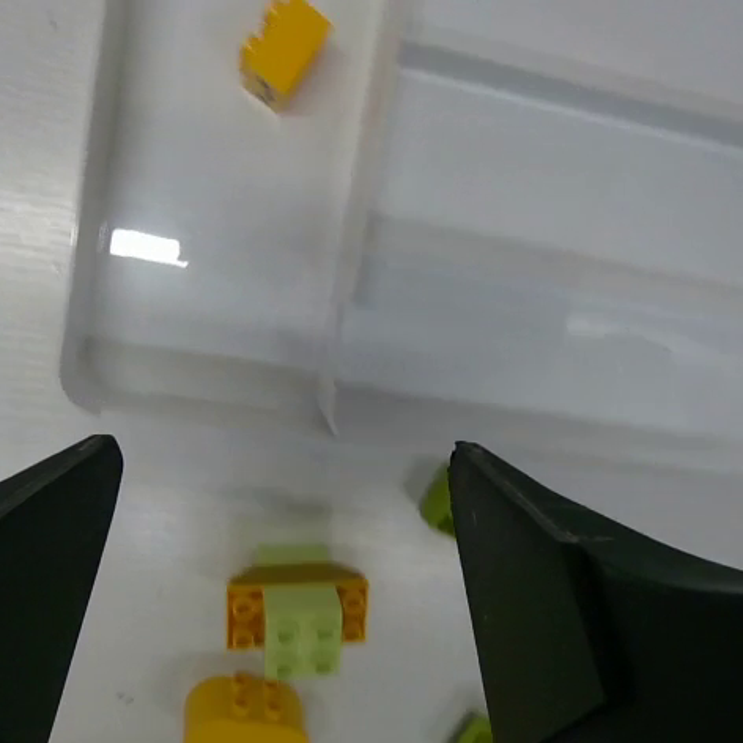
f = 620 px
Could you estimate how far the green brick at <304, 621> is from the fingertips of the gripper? Approximately 13.0 cm.
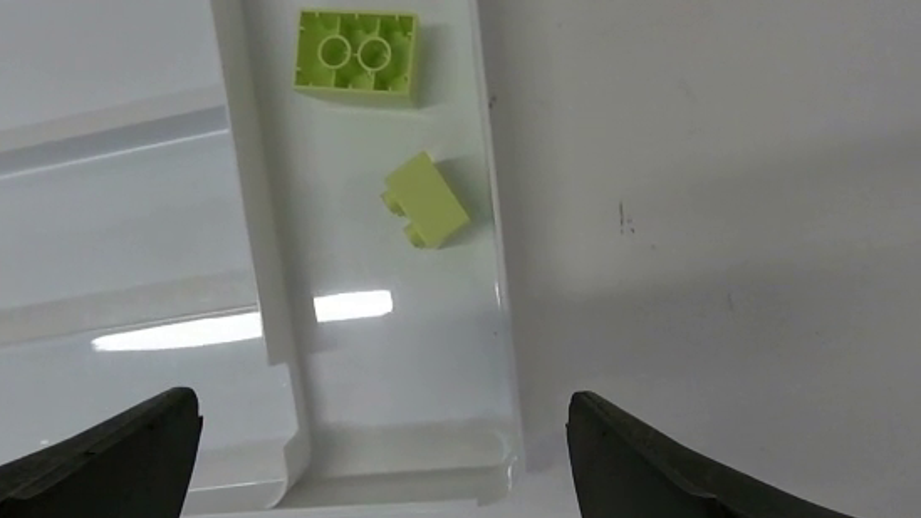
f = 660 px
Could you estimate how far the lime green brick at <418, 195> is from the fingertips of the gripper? Approximately 11.9 cm.
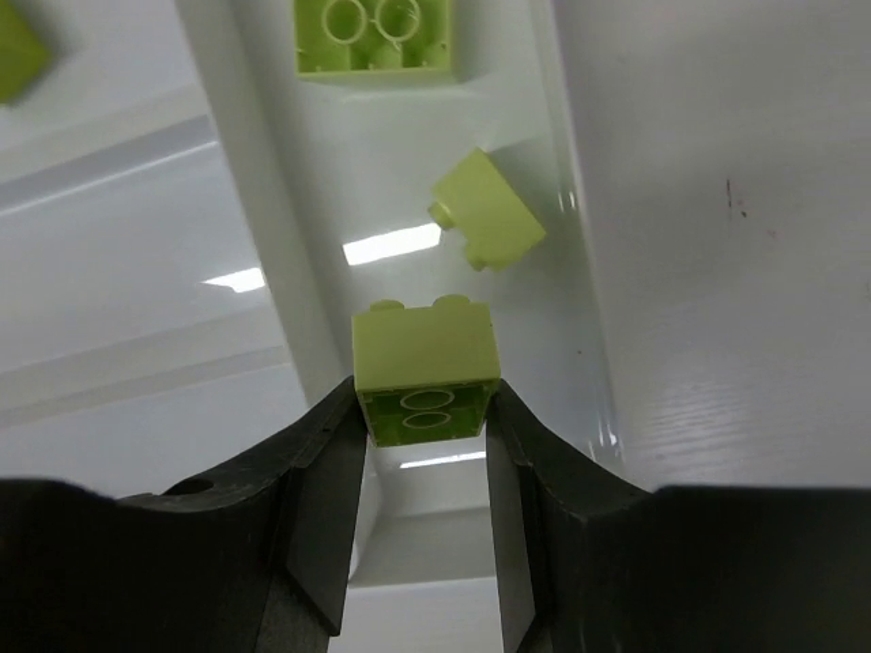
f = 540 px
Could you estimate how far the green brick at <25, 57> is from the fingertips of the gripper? Approximately 17.8 cm.
